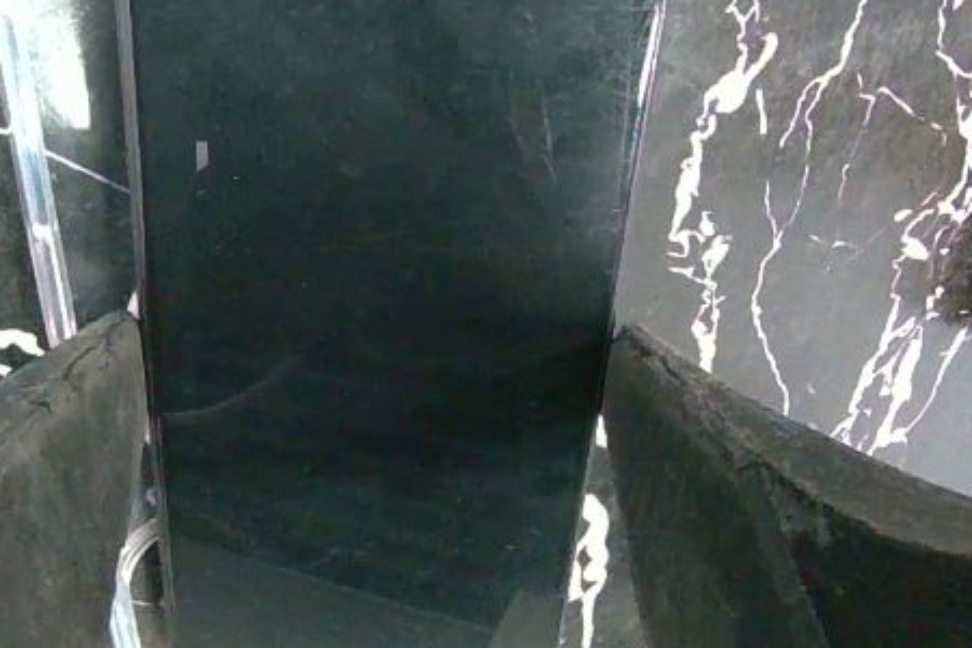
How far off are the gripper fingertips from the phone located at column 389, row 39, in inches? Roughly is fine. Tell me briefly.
Roughly 2 inches.
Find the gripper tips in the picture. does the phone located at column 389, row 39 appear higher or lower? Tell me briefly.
The phone located at column 389, row 39 is higher in the picture.
